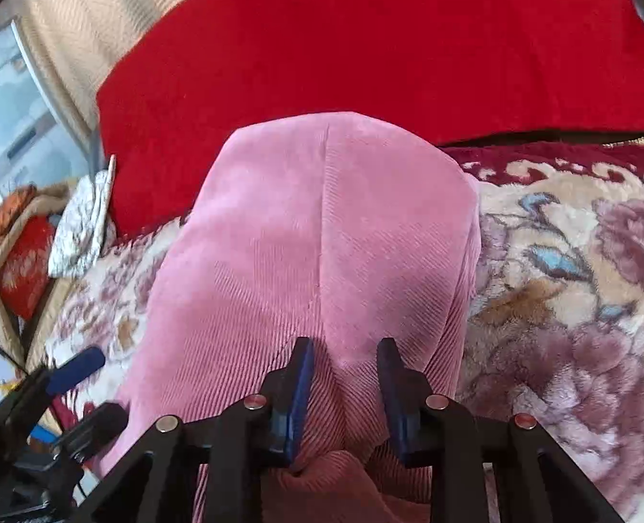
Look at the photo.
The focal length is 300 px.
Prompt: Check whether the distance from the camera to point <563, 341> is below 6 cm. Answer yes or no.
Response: No

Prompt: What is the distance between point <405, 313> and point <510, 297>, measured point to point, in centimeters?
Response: Approx. 9.7 cm

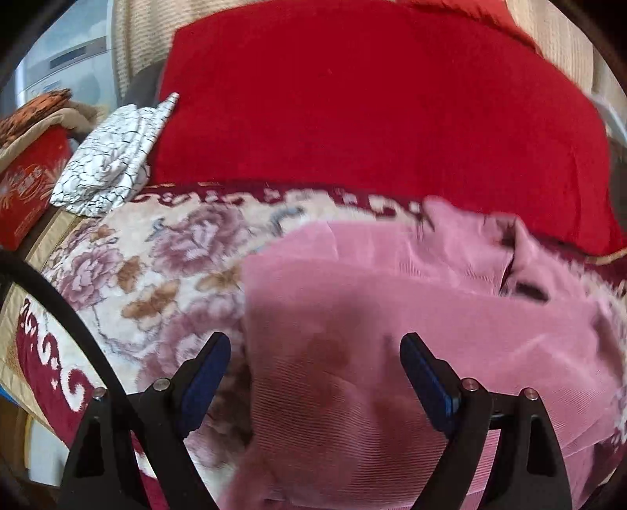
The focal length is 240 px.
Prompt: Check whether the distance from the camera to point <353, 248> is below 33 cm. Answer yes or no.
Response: Yes

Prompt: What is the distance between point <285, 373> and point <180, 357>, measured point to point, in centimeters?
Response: Approx. 10.4 cm

